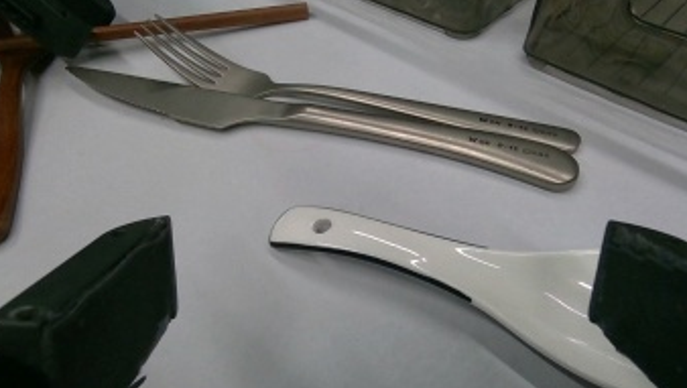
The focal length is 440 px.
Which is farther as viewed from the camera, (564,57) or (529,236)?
(564,57)

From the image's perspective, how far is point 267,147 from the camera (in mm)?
178

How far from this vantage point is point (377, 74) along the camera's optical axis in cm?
20.3

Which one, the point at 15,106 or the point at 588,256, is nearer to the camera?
the point at 588,256

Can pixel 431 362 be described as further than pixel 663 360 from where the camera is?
Yes

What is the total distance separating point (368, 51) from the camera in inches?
8.49

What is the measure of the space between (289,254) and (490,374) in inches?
2.73

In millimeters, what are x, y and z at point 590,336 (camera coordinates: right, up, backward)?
(66, -38, -118)

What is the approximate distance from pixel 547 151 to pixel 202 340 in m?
0.13

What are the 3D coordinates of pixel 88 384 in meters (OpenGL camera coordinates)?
(-0.035, -0.026, -0.060)

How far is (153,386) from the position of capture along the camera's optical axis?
120 millimetres

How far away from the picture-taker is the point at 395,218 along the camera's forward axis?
0.497 ft

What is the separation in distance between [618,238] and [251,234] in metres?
0.11

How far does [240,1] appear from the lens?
259 mm

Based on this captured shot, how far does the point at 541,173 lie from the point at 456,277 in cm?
5.4

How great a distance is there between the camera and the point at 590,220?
5.73 inches

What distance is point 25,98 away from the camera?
0.21m

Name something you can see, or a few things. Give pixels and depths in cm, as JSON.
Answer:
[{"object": "white spoon", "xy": [498, 273], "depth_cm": 13.0}, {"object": "steel fork", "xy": [214, 68], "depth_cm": 21.1}]
